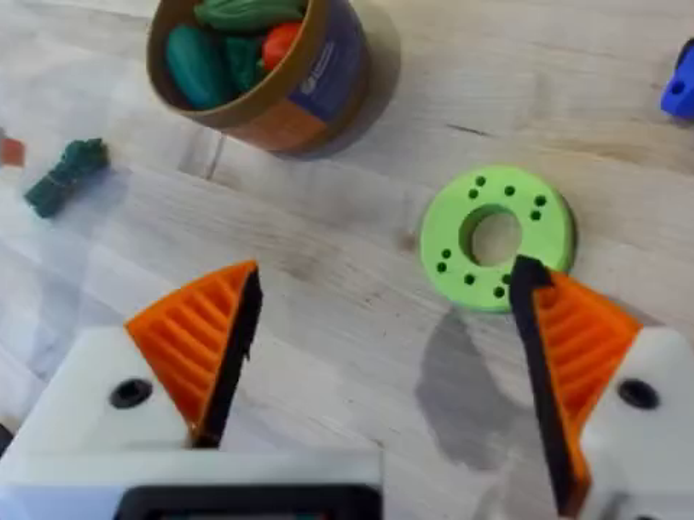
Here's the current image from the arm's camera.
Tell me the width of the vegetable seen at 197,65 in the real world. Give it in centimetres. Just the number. 3.5
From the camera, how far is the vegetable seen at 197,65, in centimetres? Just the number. 33.9
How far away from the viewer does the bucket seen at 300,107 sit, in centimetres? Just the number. 34.1
